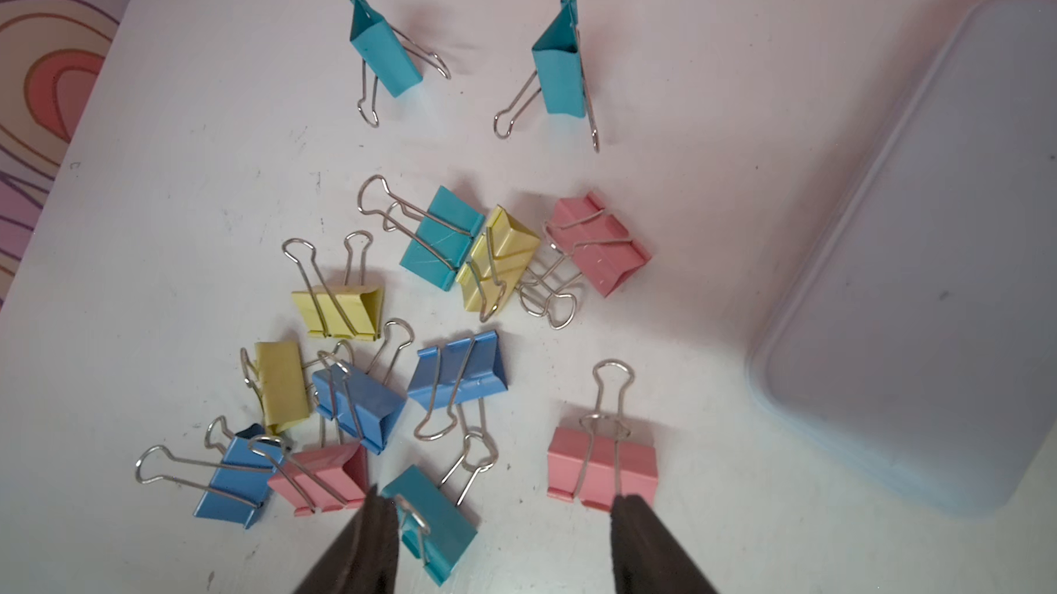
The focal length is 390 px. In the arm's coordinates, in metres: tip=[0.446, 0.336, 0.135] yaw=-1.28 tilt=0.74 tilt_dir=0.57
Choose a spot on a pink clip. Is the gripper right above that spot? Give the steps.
Pink clip: pixel (586, 230)
Spot straight below the gripper: (565, 457)
Offset right in the image ≈ 0.015 m
Offset up in the image ≈ 0.109 m
Image right, in the arm's axes = (cos(yaw), sin(yaw)) = (cos(-1.28), sin(-1.28)) = (0.287, -0.958)
Image up, in the arm's axes = (-sin(yaw), cos(yaw)) = (0.958, 0.287)
Move = offset right × image right + offset up × image up = 0.015 × (0.287, -0.958) + 0.109 × (0.958, 0.287) = (0.109, 0.017) m
Goal = tip + move = (0.446, 0.336) + (0.109, 0.017) = (0.555, 0.353) m
Distance to move = √(0.109² + 0.017²) = 0.110 m
Lined up (within 0.02 m)? 0.110 ≥ 0.02, so no
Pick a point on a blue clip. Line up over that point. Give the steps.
Blue clip: pixel (462, 373)
Spot straight below the gripper: (565, 457)
Offset right in the image ≈ -0.055 m
Offset up in the image ≈ 0.039 m
Image right, in the arm's axes = (cos(yaw), sin(yaw)) = (cos(-1.28), sin(-1.28)) = (0.287, -0.958)
Image up, in the arm's axes = (-sin(yaw), cos(yaw)) = (0.958, 0.287)
Move = offset right × image right + offset up × image up = -0.055 × (0.287, -0.958) + 0.039 × (0.958, 0.287) = (0.022, 0.064) m
Goal = tip + move = (0.446, 0.336) + (0.022, 0.064) = (0.468, 0.400) m
Distance to move = √(0.022² + 0.064²) = 0.068 m
Lined up to begin with (within 0.02 m)? 0.068 ≥ 0.02, so no
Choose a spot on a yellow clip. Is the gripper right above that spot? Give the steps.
Yellow clip: pixel (516, 242)
Spot straight below the gripper: (565, 457)
Offset right in the image ≈ -0.024 m
Offset up in the image ≈ 0.106 m
Image right, in the arm's axes = (cos(yaw), sin(yaw)) = (cos(-1.28), sin(-1.28)) = (0.287, -0.958)
Image up, in the arm's axes = (-sin(yaw), cos(yaw)) = (0.958, 0.287)
Move = offset right × image right + offset up × image up = -0.024 × (0.287, -0.958) + 0.106 × (0.958, 0.287) = (0.095, 0.053) m
Goal = tip + move = (0.446, 0.336) + (0.095, 0.053) = (0.541, 0.389) m
Distance to move = √(0.095² + 0.053²) = 0.109 m
Lined up (within 0.02 m)? 0.109 ≥ 0.02, so no
